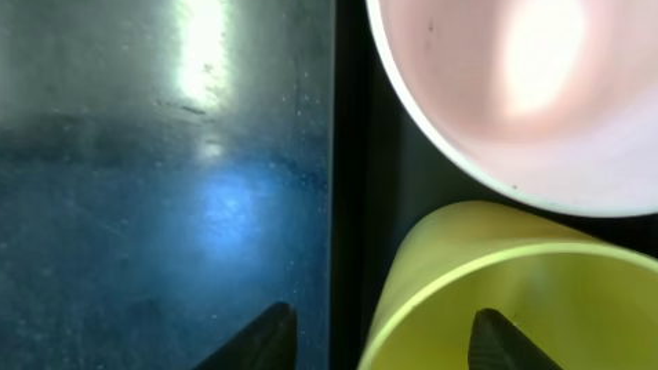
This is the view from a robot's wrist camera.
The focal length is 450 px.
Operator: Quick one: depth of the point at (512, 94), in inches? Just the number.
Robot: 5.5
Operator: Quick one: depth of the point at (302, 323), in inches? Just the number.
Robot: 6.9
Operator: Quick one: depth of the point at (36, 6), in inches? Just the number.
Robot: 6.4
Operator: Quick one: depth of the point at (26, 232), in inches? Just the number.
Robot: 7.0
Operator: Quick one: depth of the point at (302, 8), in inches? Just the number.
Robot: 6.1
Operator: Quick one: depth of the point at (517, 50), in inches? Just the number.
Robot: 5.4
